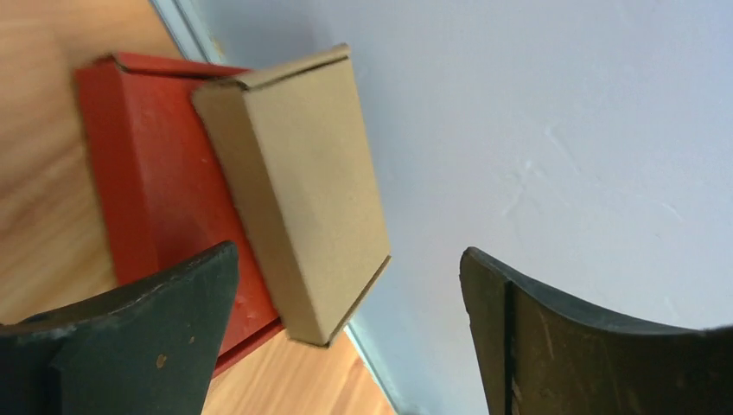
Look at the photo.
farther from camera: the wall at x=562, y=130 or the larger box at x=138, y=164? The wall.
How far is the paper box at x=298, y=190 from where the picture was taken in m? Around 0.161 m.
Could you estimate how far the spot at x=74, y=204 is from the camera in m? Around 0.133 m.
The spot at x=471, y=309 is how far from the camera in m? Around 0.131 m.
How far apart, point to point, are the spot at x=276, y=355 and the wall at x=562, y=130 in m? Around 0.206 m.
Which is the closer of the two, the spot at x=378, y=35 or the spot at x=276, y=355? The spot at x=378, y=35.
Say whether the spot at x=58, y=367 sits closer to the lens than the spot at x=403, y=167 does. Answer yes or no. Yes.
